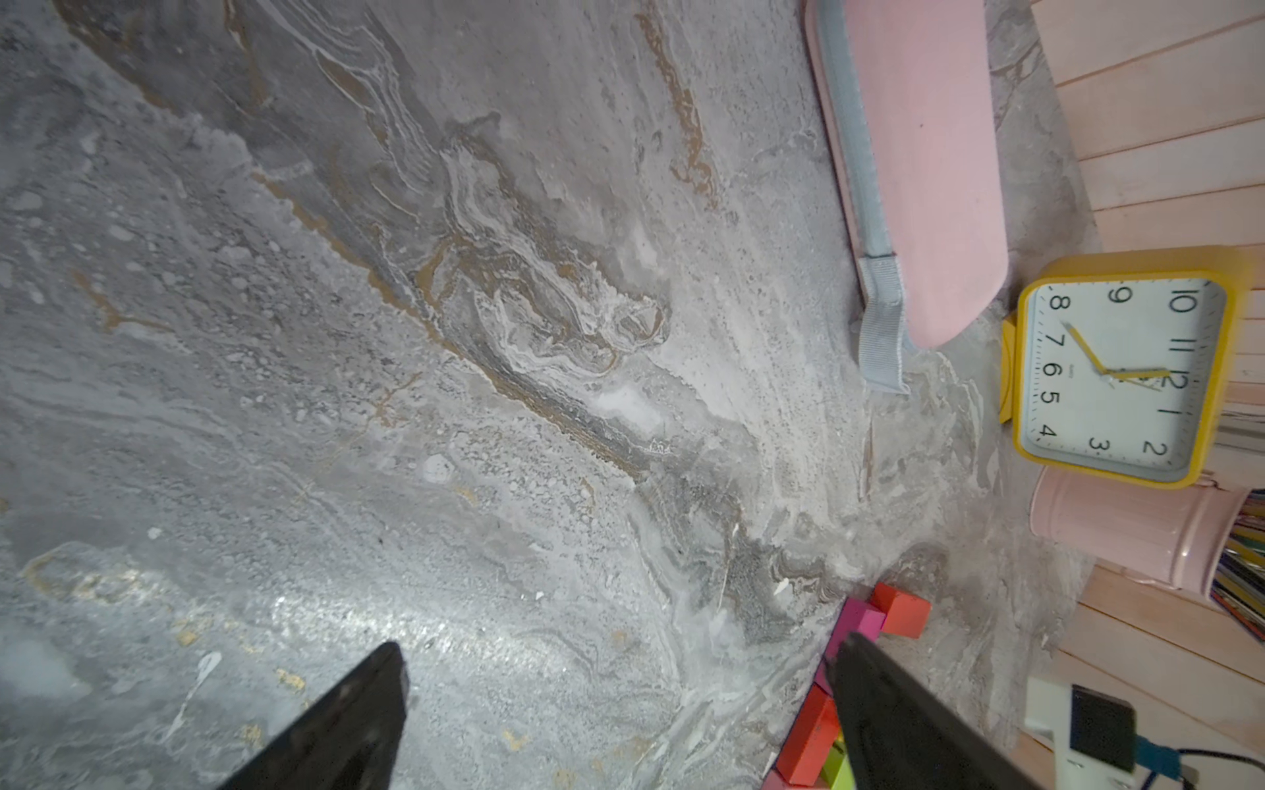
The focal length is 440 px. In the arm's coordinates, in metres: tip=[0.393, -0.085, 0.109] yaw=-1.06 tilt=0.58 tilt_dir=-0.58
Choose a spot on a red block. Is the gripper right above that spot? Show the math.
Red block: at (906, 610)
Going straight down, the gripper lands at: (504, 496)
Gap right in the picture: about 0.283 m
Gap up in the picture: about -0.139 m
Picture right, in the arm's axes = (cos(yaw), sin(yaw)) = (cos(-1.06), sin(-1.06)) = (0.489, -0.872)
Picture up, in the arm's axes = (-sin(yaw), cos(yaw)) = (0.872, 0.489)
Move = gap right * picture right + gap up * picture up = 0.283 * (0.489, -0.872) + (-0.139) * (0.872, 0.489) = (0.017, -0.315) m
New position = tip + move = (0.393, -0.085) + (0.017, -0.315) = (0.410, -0.400) m
Length of the move = sqrt(0.017^2 + (-0.315)^2) = 0.315 m
Lined up (within 0.02 m)? 0.315 >= 0.02, so no
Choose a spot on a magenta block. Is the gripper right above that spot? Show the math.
Magenta block: at (863, 618)
Going straight down, the gripper lands at: (504, 496)
Gap right in the picture: about 0.230 m
Gap up in the picture: about -0.126 m
Picture right, in the arm's axes = (cos(yaw), sin(yaw)) = (cos(-1.06), sin(-1.06)) = (0.489, -0.872)
Picture up, in the arm's axes = (-sin(yaw), cos(yaw)) = (0.872, 0.489)
Move = gap right * picture right + gap up * picture up = 0.230 * (0.489, -0.872) + (-0.126) * (0.872, 0.489) = (0.003, -0.262) m
New position = tip + move = (0.393, -0.085) + (0.003, -0.262) = (0.396, -0.347) m
Length of the move = sqrt(0.003^2 + (-0.262)^2) = 0.262 m
Lined up (within 0.02 m)? 0.262 >= 0.02, so no
